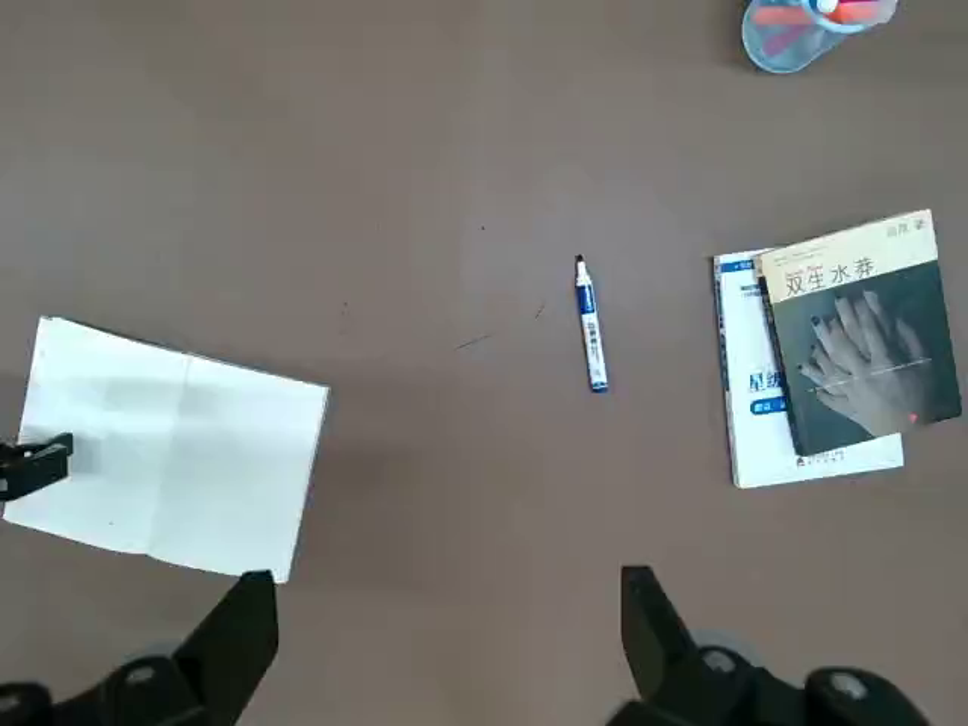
Choose which is longer in real life, the page at pixel (247, 434) or the notebook at pixel (192, 457). notebook
Going by the photo, to move the notebook at pixel (192, 457) to where the marker at pixel (583, 283) is, would you go right or left? right
If the robot picked up the marker at pixel (583, 283), which horizontal direction would it need to carry it to reach the page at pixel (247, 434)? left
To get to the notebook at pixel (192, 457), does the marker at pixel (583, 283) need to travel up or down in the frame? down
The marker at pixel (583, 283) stays where it is. Does the page at pixel (247, 434) need to move up or down in the image to get there? up
